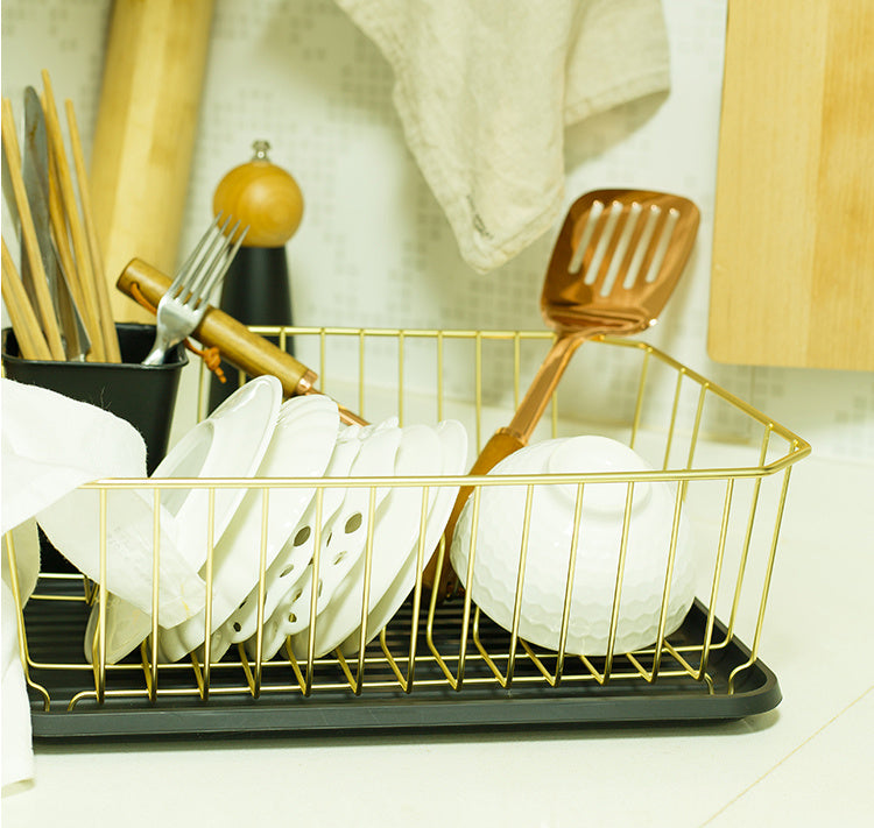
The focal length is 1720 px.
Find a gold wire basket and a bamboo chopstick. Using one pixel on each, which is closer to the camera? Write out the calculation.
Gold wire basket: pixel (455, 630), depth: about 91.6 cm
Bamboo chopstick: pixel (75, 224), depth: about 101.3 cm
Depths: 91.6 < 101.3
Closer: gold wire basket
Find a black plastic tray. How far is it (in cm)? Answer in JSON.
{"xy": [381, 703], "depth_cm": 80.8}
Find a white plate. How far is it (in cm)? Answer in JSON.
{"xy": [189, 507], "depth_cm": 80.9}
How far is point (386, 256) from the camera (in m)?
1.466
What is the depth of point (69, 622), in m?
0.900
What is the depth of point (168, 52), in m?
1.424
